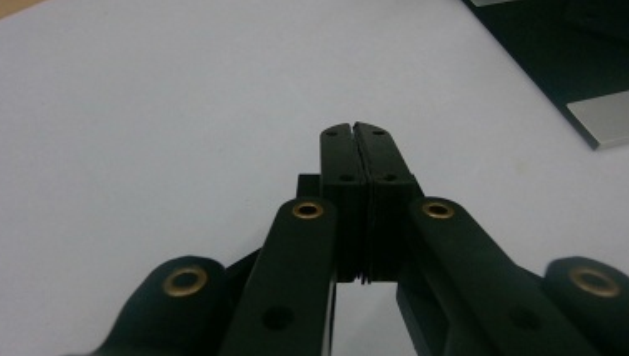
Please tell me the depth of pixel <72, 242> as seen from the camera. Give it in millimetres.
Roughly 162 mm from the viewpoint.

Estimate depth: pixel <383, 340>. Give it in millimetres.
134 mm from the camera.

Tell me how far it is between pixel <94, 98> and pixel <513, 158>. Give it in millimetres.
236 mm or so.

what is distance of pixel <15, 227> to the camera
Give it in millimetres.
Its depth is about 167 mm.

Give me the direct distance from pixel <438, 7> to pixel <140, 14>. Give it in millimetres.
That's roughly 220 mm.

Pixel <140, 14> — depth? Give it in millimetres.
I'd say 268 mm.

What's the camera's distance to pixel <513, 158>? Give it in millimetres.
The camera is 179 mm from pixel <513, 158>.

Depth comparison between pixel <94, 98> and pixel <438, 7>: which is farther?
That would be pixel <438, 7>.

